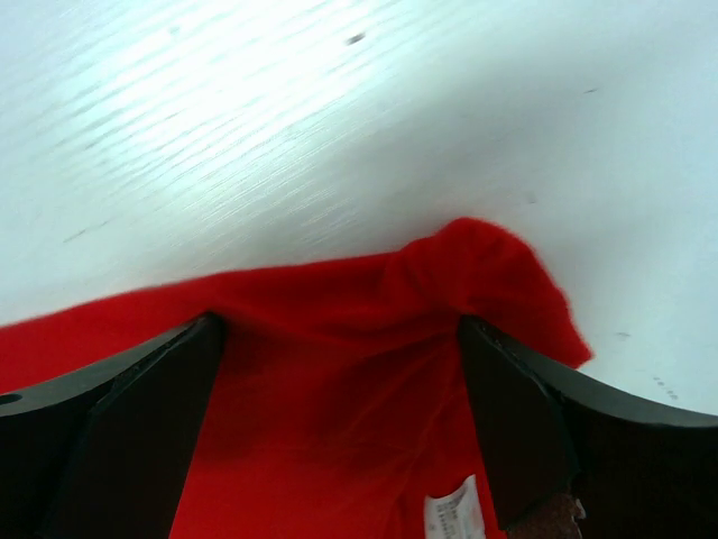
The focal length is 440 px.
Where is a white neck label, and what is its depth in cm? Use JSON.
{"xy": [454, 511], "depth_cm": 17.0}
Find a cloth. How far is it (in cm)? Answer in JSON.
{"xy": [370, 372], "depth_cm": 15.5}
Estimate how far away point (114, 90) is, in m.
0.13
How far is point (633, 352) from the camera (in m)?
0.17
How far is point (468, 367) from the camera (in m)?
0.14
